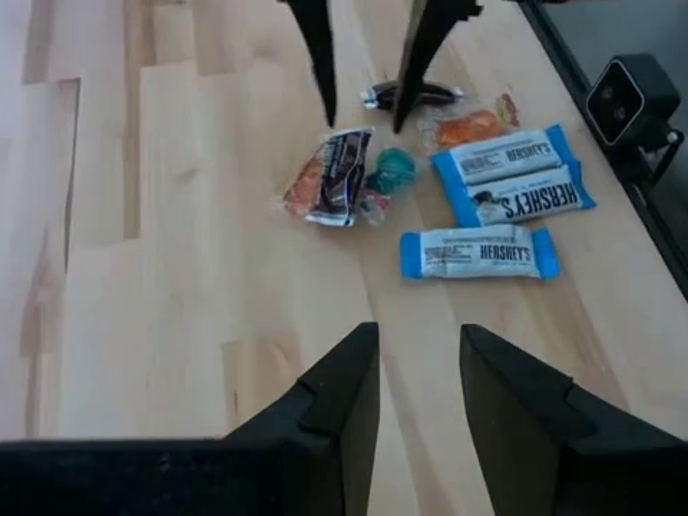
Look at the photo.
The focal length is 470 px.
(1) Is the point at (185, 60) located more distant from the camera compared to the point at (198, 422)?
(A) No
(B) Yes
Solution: B
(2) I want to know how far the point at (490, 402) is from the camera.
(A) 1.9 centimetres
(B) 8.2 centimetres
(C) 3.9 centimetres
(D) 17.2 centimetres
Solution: B
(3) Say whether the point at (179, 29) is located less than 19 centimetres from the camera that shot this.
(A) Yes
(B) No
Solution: B
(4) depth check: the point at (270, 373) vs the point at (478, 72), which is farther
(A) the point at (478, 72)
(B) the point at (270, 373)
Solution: A
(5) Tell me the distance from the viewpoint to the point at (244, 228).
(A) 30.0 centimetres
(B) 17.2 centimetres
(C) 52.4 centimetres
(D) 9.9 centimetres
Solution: A
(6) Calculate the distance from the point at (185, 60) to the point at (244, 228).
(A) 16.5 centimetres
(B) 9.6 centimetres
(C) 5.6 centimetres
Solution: A
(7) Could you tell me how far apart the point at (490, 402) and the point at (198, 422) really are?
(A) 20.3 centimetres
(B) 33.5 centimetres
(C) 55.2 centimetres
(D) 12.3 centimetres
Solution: A
